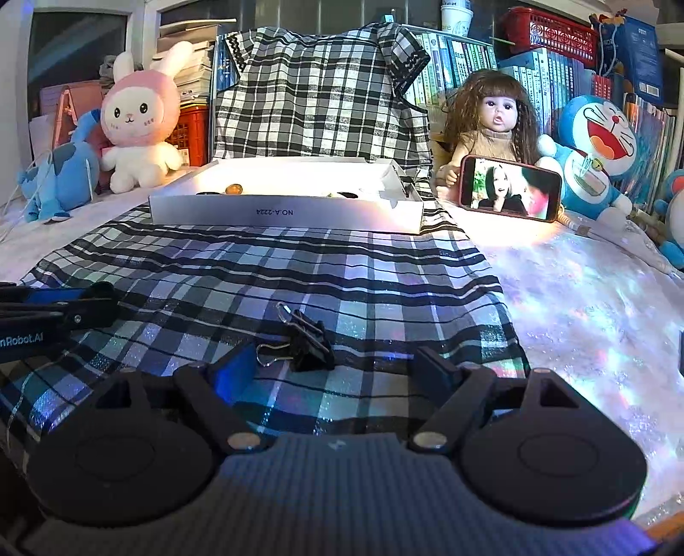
What's the z-distance of point (590, 276) from the camera? Round it.
0.25 m.
Figure out the depth difference between point (257, 308) and the closer point (278, 380)
Round it.
0.05 m.
Is point (163, 144) more distant from the camera than 0.4 m? (Y/N)
Y.
Which is closer to the camera if you compare point (539, 318) and point (516, 219)?
Point (539, 318).
